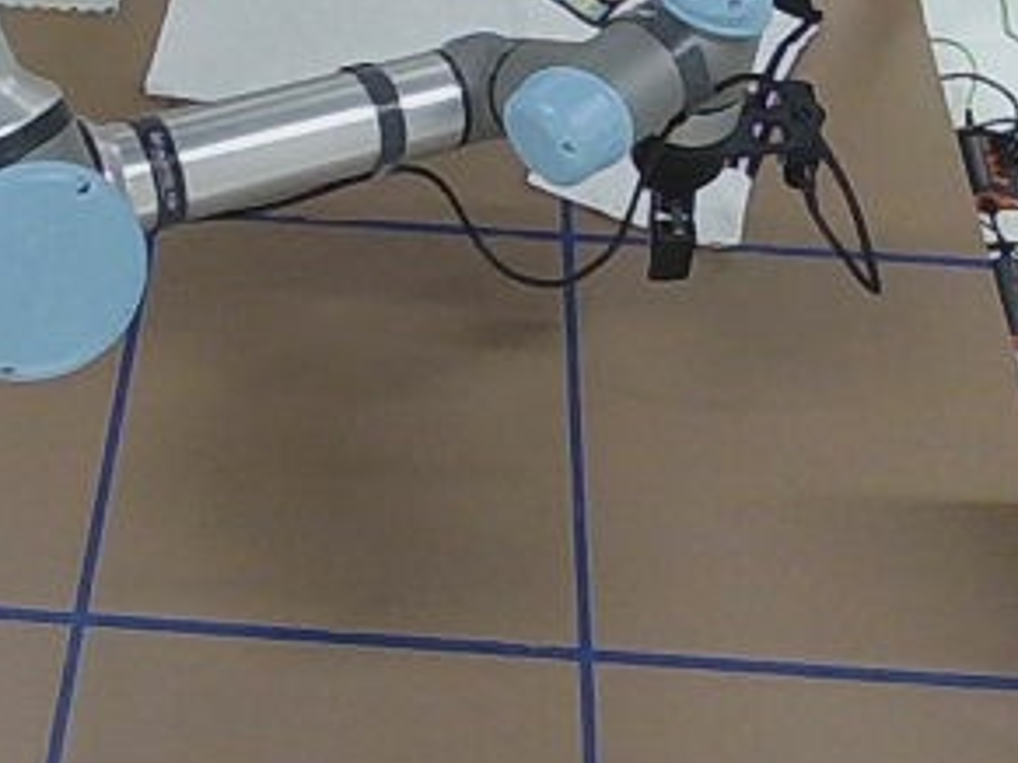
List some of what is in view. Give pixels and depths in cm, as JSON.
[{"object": "orange grey usb hub", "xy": [995, 162], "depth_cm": 137.9}]
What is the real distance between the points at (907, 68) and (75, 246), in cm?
104.9
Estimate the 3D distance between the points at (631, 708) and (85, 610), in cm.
43.0
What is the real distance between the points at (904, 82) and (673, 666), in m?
0.695
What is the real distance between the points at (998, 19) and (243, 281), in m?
1.000
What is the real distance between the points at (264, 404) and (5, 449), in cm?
22.5
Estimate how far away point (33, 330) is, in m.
0.655
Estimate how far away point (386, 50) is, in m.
1.375
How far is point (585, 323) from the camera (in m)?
1.181
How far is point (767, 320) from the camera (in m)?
1.185
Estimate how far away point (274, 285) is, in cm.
120.4
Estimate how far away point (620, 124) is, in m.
0.822
